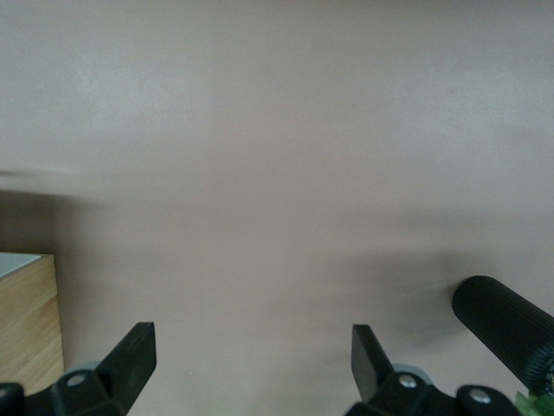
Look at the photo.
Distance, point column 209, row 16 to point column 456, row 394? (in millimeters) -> ~546 millimetres
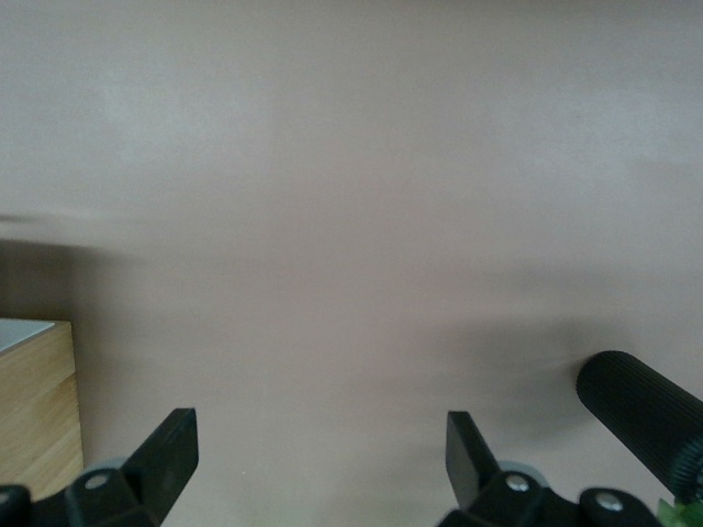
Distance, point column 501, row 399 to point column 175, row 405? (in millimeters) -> ~461 millimetres
